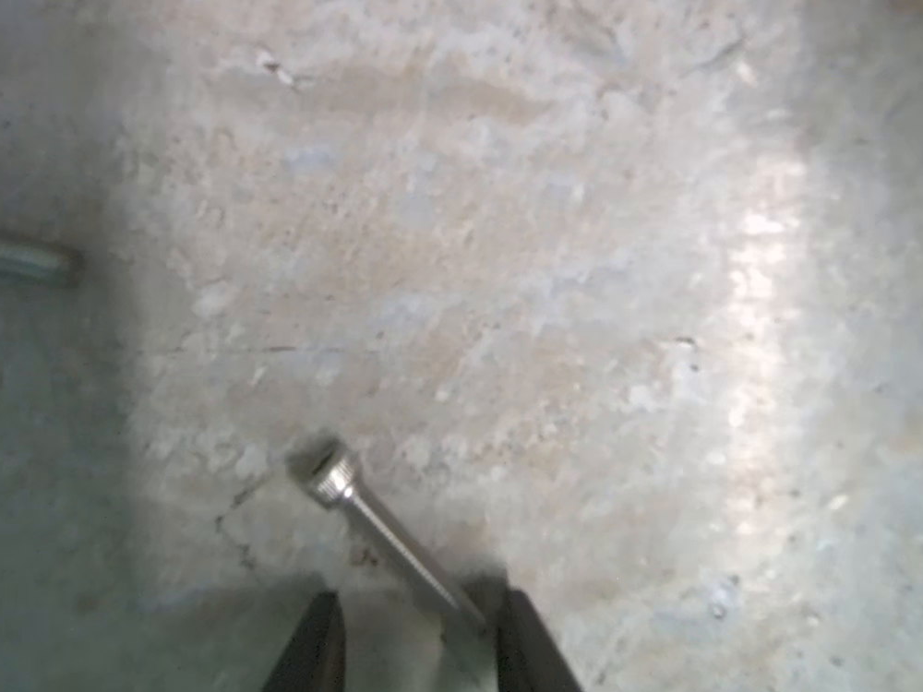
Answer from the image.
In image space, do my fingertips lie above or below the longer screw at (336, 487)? below
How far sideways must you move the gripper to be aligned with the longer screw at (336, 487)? left 0.013 meters
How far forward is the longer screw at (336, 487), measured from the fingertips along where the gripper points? 0.006 meters
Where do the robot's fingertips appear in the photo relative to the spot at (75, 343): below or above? below
